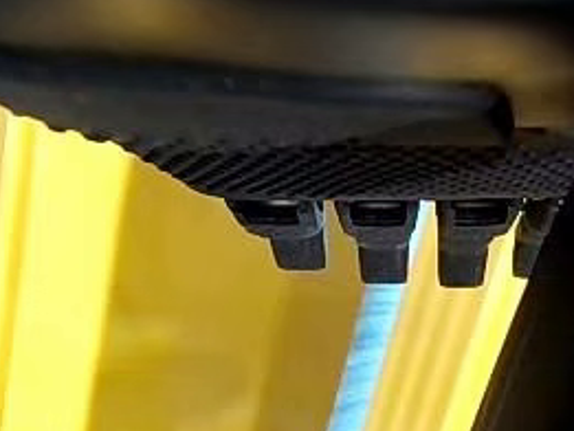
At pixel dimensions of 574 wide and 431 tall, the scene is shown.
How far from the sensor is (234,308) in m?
0.689

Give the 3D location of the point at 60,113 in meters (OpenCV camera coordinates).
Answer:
(-0.021, -0.009, 0.072)

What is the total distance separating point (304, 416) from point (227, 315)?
236 millimetres

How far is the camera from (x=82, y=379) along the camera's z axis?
0.580m

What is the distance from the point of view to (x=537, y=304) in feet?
0.192

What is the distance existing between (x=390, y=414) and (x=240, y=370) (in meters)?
0.437

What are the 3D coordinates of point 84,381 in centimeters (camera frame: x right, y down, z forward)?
(-16.4, 13.9, 58.3)

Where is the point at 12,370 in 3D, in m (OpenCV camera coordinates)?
(-0.199, 0.118, 0.535)

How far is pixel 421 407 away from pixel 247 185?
0.750 feet

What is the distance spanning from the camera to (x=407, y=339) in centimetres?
29.7

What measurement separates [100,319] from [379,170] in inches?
20.75

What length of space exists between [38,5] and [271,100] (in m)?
0.018

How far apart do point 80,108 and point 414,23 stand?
0.034 m

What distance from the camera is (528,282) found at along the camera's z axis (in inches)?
2.43

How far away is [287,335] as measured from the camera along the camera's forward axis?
76.7 centimetres

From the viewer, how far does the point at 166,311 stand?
62.4cm

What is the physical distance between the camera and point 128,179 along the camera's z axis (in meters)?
0.567

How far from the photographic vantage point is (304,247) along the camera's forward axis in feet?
0.472
